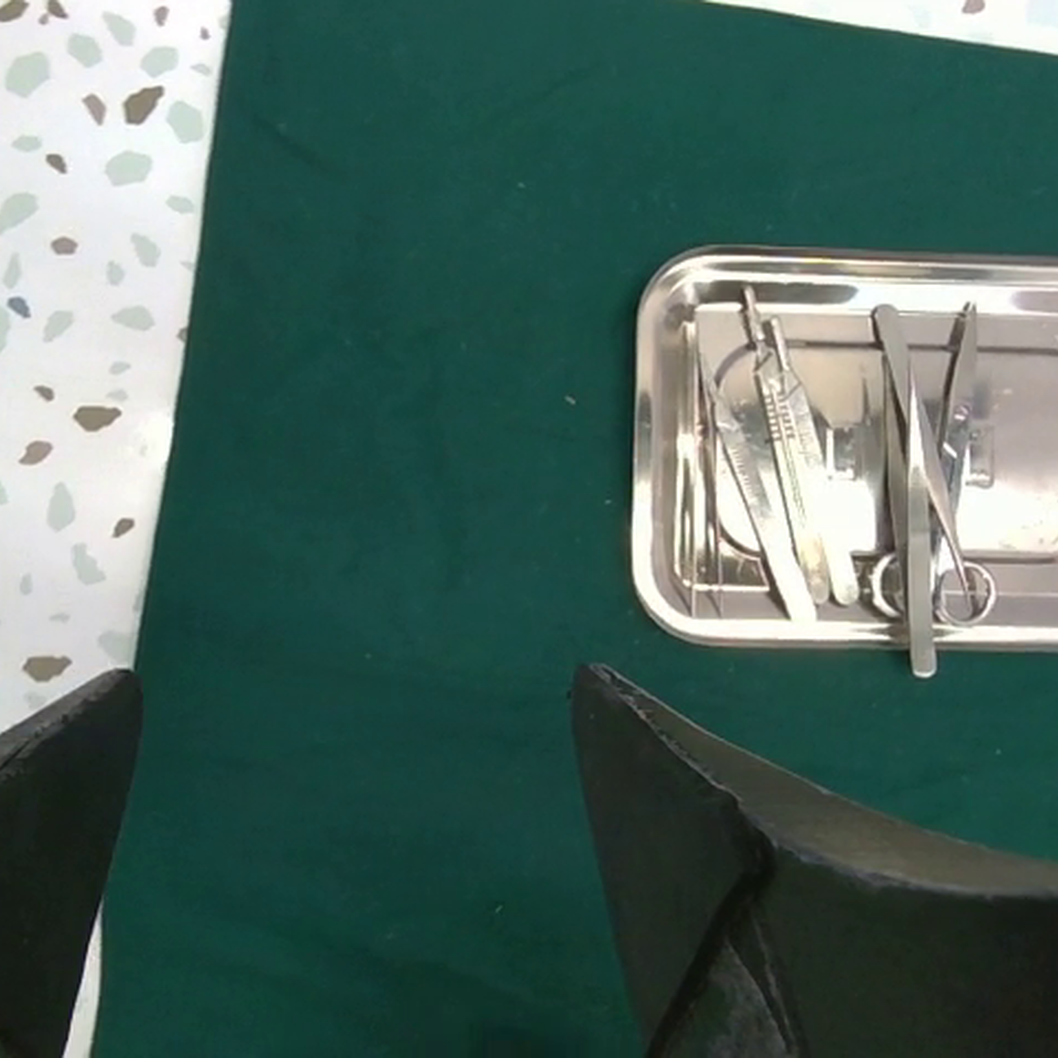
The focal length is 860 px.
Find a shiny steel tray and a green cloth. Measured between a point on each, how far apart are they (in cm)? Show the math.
Shiny steel tray: at (1030, 494), depth ≈ 36.4 cm
Green cloth: at (457, 186), depth ≈ 36.1 cm
Difference in the image plane ≈ 27.8 cm
Depth difference = 36.4 − 36.1 = 0.3 cm
Straight-line distance = √(difference in the image plane² + depth difference²) = √(27.8² + 0.3²) = 27.8 cm
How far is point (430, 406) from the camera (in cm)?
35.9
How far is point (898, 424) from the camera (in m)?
0.363
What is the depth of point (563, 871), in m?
0.359
